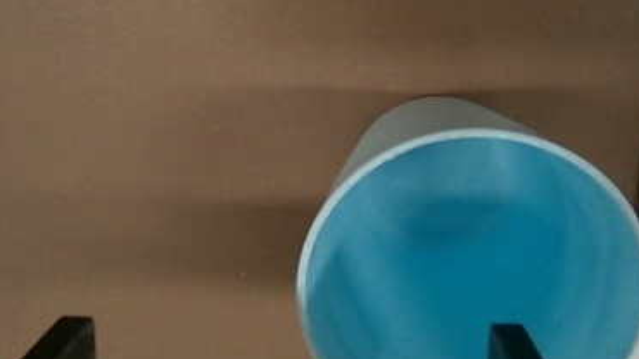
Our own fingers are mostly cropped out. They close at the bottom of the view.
> Measure the sideways offset of the blue cup seen at [461, 223] from the jaws.
Options: left by 5.3 centimeters | right by 5.3 centimeters
right by 5.3 centimeters
> Moving forward 3 centimeters along where it's aimed, does the hand stay short of the blue cup seen at [461, 223]?
Options: Yes | No
Yes
> Using the camera on the wrist, should the hand be nudged up or down to point right at the blue cup seen at [461, 223]?
Options: down | up
up
